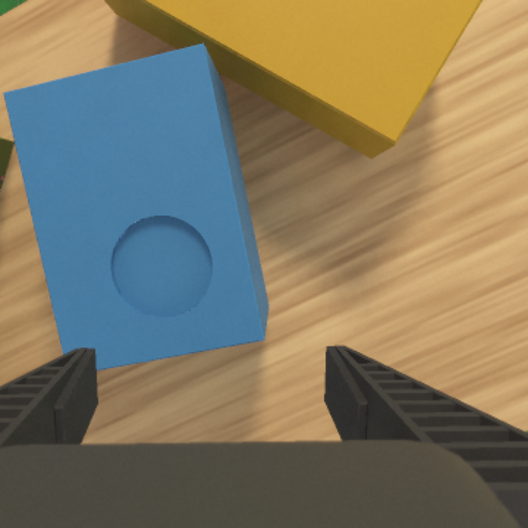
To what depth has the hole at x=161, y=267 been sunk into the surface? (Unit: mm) 3
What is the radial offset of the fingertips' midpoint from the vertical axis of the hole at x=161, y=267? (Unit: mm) 34
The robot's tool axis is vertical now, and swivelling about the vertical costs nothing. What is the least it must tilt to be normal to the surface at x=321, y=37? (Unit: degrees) 0
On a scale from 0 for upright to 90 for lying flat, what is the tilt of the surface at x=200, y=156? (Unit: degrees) 90
